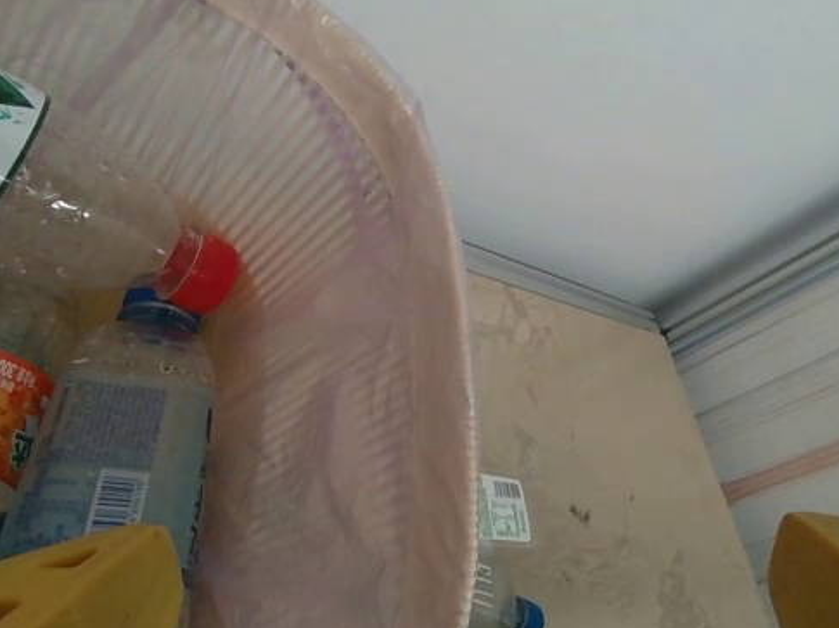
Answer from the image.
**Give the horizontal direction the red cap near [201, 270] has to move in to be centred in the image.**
right

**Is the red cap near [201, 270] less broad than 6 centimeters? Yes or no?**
yes

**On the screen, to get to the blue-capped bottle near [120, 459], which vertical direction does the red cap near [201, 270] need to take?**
down

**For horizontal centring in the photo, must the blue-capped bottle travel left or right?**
right

